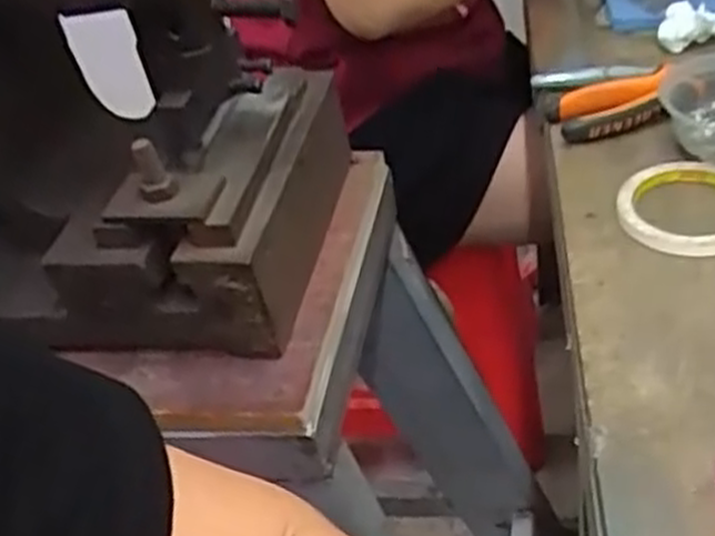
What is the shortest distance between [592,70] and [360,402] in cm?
66.0

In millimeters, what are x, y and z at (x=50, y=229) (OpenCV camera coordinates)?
(-186, -21, 599)

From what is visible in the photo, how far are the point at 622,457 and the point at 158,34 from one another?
35.8cm

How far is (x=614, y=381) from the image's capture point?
0.45 meters

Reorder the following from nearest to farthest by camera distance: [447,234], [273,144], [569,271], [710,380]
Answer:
[710,380] < [569,271] < [273,144] < [447,234]

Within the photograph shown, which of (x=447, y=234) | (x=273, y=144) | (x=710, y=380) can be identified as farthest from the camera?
(x=447, y=234)

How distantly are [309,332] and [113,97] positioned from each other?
231mm

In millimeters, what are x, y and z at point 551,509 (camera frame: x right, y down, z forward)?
(271, 342, 1172)

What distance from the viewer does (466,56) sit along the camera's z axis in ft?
3.21

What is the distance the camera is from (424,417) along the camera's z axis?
0.88 m

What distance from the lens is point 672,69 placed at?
0.64m

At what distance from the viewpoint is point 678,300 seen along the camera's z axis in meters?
0.49

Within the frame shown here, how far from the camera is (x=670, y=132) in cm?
60.1

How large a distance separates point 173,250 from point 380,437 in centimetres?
77.7

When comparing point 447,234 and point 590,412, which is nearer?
point 590,412

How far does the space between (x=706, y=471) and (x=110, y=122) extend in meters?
0.51

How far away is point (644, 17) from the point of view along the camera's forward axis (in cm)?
76.7

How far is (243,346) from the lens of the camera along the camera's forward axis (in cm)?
56.1

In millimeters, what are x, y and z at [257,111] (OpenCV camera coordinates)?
(-64, -104, 632)

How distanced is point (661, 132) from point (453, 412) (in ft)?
1.20

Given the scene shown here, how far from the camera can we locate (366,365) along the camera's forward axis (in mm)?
836

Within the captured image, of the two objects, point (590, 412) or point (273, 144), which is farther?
point (273, 144)
